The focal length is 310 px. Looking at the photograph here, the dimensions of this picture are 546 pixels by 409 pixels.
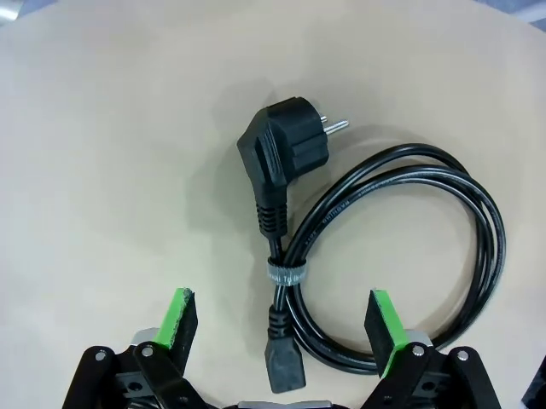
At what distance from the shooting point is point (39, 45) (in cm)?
14.1

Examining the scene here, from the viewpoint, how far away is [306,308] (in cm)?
18.9

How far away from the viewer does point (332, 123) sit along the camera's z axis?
160 millimetres

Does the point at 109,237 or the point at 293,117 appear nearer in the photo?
the point at 293,117

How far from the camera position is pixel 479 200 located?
16.4cm

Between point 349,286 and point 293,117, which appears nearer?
point 293,117

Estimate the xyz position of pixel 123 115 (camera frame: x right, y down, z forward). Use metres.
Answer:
(-0.086, -0.056, 0.157)

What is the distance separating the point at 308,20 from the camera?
14.4 centimetres

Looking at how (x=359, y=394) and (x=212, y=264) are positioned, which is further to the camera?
(x=359, y=394)

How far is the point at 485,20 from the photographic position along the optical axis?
0.452 feet

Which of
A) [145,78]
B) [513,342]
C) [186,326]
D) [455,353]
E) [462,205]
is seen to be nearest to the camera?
[455,353]

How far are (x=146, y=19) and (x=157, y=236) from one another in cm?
13.0

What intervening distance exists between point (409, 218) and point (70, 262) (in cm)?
22.7

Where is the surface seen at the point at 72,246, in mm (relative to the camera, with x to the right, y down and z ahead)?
(-138, 23, 179)

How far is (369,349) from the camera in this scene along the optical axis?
0.20m

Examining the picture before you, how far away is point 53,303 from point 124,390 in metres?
0.15

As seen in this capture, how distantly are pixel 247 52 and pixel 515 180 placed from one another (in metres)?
0.19

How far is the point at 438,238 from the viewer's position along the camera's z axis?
17.7cm

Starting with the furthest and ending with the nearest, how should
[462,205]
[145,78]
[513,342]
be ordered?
[513,342], [462,205], [145,78]

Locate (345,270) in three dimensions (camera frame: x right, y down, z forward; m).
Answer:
(0.044, 0.035, 0.182)

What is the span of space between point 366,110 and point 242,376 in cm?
19.8

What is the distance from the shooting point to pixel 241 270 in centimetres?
18.2

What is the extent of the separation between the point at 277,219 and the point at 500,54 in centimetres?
18.3
